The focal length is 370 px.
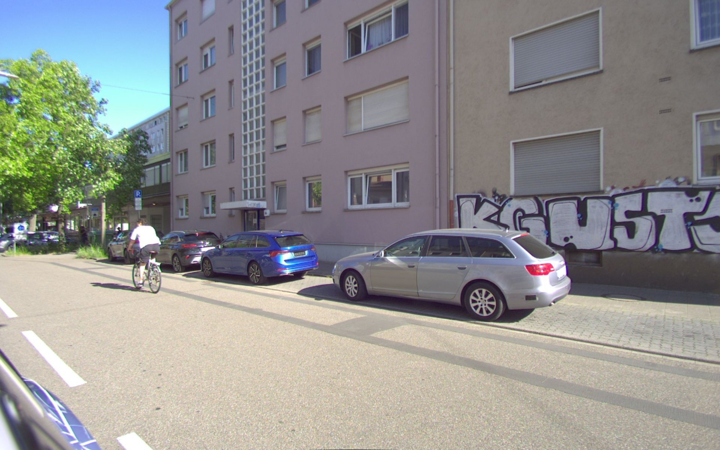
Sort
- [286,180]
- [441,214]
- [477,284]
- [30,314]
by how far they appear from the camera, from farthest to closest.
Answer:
[286,180]
[441,214]
[30,314]
[477,284]

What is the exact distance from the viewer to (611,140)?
8.61 m

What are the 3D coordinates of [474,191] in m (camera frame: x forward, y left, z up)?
(10.76, -3.46, 0.89)

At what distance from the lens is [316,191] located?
16.9 metres

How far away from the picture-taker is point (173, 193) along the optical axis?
24.2 meters

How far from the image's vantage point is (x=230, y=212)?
64.8 feet

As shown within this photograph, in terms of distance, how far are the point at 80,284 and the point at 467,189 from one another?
38.5 feet

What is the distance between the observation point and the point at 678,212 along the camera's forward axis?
25.7 ft

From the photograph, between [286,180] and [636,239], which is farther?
[286,180]

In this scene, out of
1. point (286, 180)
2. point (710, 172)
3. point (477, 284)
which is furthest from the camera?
point (286, 180)

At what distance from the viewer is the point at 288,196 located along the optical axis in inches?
642

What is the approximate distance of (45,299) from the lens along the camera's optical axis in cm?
869

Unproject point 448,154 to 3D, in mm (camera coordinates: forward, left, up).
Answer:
(11266, -2830, 2017)

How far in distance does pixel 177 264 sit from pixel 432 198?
367 inches

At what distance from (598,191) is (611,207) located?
477 mm

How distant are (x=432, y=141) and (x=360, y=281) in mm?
5762

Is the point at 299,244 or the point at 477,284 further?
the point at 299,244

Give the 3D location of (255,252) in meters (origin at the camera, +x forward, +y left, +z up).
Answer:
(10.34, 2.72, -0.78)

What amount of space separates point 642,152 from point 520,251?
4803mm

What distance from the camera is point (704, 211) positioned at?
24.8ft

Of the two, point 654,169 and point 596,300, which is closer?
point 596,300

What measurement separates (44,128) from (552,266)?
1217 inches

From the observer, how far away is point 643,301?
7103 mm
